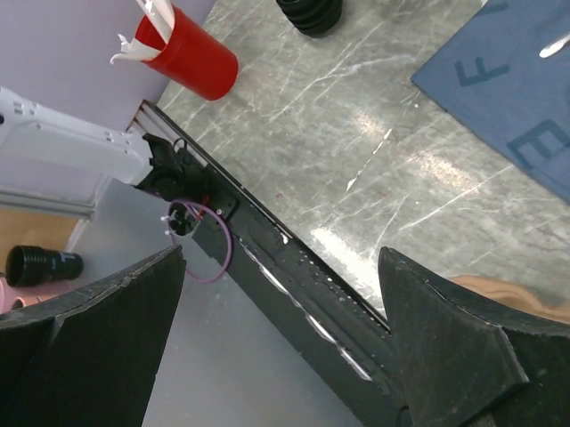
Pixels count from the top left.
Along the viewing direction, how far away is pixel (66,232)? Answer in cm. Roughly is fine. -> 84
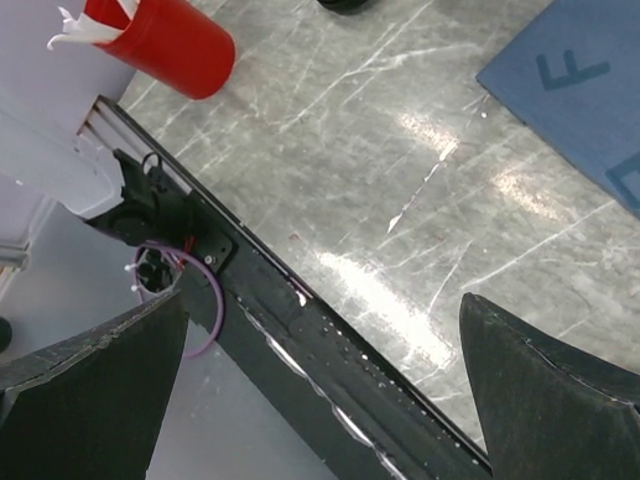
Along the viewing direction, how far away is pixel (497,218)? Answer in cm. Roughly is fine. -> 46
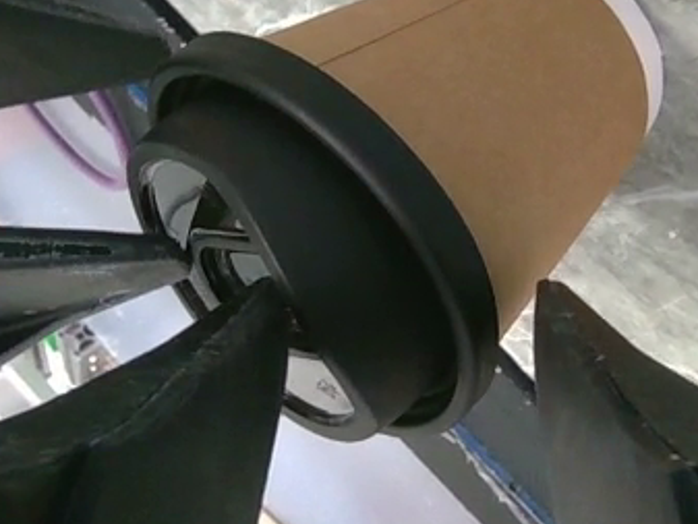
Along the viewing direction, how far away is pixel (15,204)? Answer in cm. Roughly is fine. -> 73
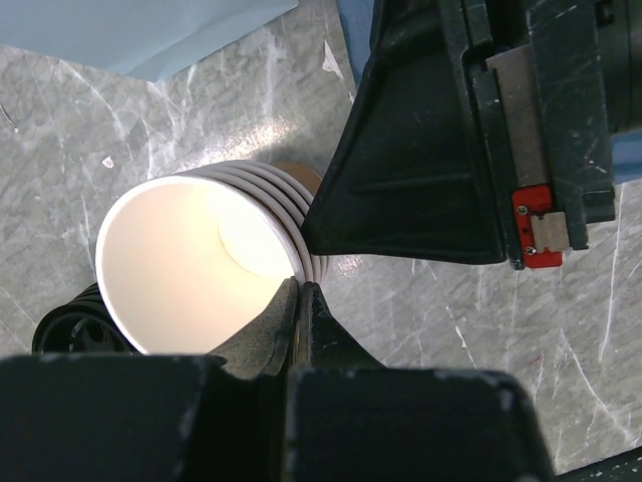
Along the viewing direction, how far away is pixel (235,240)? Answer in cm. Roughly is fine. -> 21
